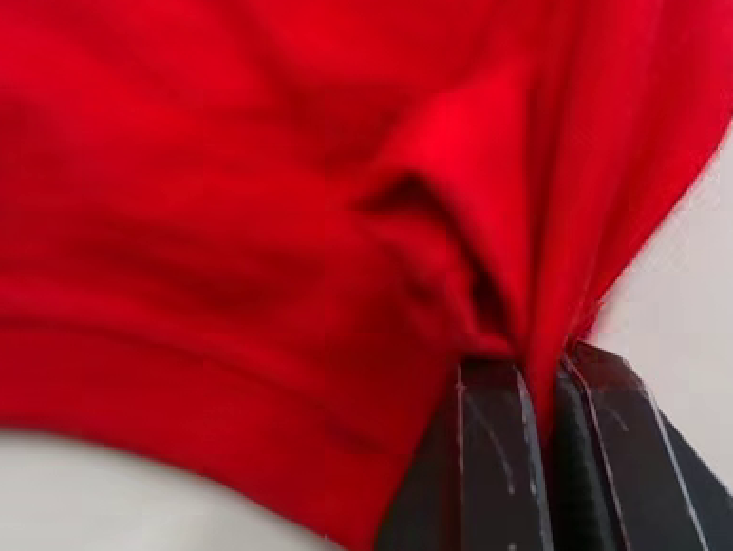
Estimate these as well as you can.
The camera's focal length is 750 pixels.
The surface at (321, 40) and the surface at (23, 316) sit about 67 millimeters from each other.
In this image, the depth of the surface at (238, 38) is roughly 135 millimeters.
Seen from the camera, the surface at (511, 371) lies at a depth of 75 millimeters.
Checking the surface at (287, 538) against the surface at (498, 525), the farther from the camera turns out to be the surface at (287, 538).
